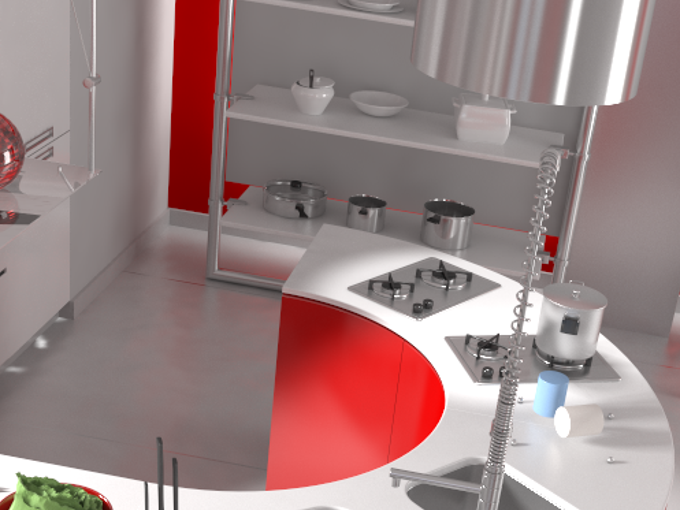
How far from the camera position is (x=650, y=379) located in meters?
5.44

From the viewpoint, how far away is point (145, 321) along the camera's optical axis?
18.0ft

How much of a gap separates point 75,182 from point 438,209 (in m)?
3.54

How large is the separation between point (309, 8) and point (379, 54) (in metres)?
0.68

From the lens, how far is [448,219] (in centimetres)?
548

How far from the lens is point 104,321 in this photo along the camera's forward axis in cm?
545

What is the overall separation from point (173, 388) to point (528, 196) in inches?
79.1

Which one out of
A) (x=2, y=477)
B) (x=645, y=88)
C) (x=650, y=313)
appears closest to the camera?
(x=2, y=477)

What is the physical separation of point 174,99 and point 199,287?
3.56ft

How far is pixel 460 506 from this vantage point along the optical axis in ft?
9.85

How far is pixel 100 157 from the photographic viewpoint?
5508 millimetres

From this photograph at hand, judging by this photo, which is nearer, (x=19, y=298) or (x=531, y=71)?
(x=531, y=71)

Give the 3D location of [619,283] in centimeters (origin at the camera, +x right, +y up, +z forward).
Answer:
(136, -14, 584)

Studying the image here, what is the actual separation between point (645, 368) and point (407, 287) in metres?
2.10

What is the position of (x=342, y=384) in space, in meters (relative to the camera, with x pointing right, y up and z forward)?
(0.01, -0.41, 3.84)

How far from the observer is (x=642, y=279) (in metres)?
5.81

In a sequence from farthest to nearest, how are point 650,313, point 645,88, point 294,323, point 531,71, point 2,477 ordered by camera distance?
point 650,313 → point 645,88 → point 294,323 → point 531,71 → point 2,477

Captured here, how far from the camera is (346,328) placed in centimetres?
377

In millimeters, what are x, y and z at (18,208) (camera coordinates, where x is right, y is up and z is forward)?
(-555, 78, 2153)

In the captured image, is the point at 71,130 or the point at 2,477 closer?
the point at 2,477

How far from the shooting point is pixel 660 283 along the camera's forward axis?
19.0 feet

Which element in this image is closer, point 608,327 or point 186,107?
point 608,327

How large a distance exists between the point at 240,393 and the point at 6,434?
3.08ft
